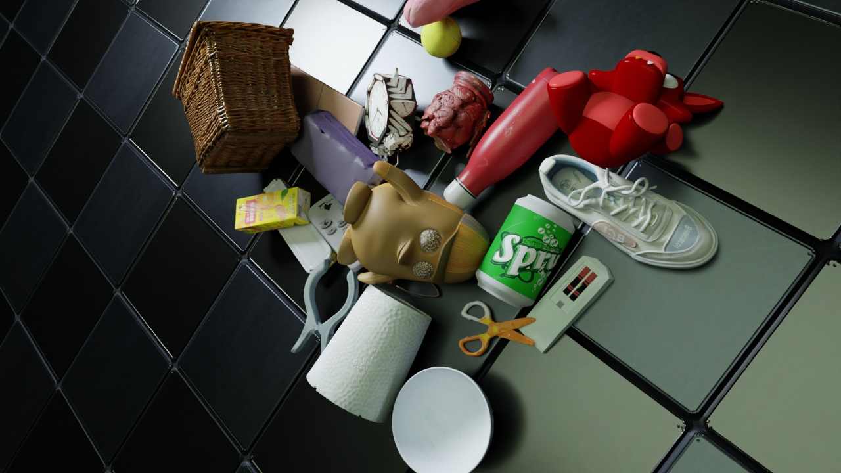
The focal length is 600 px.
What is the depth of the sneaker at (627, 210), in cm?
76.6
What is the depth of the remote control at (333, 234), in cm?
99.1
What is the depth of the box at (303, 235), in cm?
105.5
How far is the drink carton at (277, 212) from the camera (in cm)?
104.1
